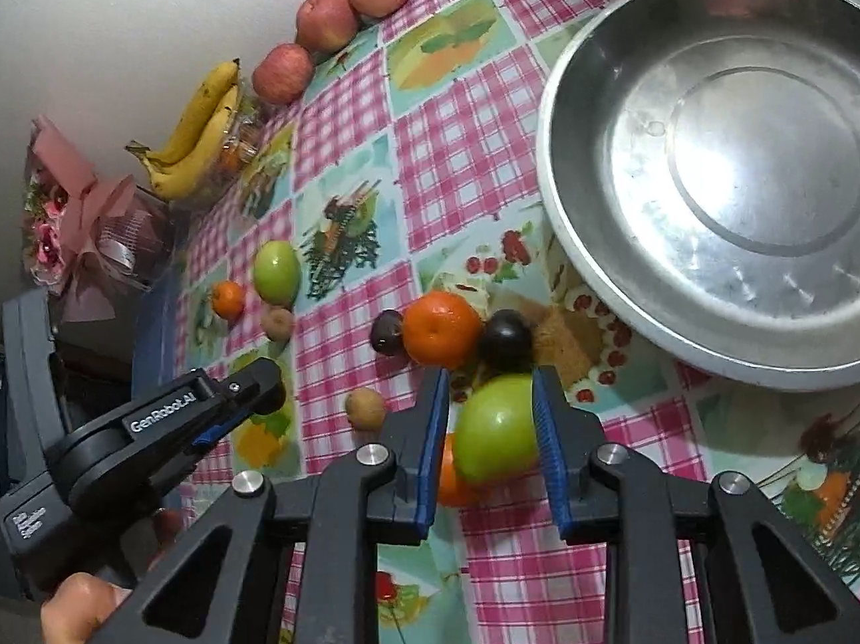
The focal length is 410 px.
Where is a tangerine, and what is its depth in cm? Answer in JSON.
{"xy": [441, 325], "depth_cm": 18.9}
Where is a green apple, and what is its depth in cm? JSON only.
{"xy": [496, 448], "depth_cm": 14.3}
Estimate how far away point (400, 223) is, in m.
0.265
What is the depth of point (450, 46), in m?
0.299
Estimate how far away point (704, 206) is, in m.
0.173
